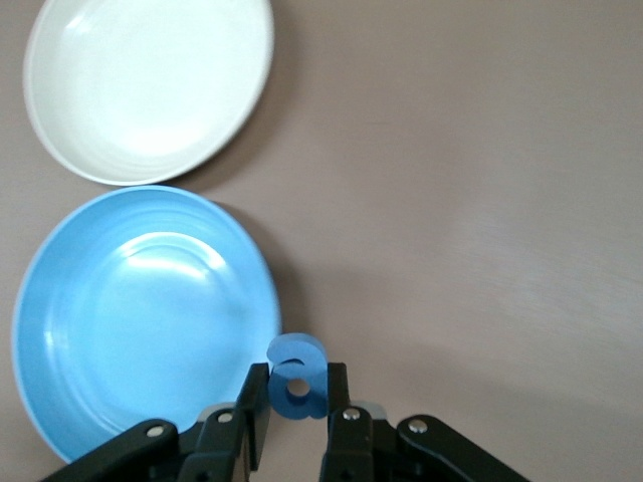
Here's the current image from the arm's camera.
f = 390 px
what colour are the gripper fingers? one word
black
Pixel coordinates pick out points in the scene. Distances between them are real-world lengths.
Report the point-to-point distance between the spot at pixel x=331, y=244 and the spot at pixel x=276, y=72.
5.2 inches.
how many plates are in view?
two
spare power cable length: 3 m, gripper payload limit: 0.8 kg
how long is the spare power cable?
3 m
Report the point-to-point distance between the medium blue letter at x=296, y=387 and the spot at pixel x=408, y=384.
4.4 inches.
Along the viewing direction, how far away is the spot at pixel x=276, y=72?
11.1 inches.
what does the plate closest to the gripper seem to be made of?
plastic, by the look
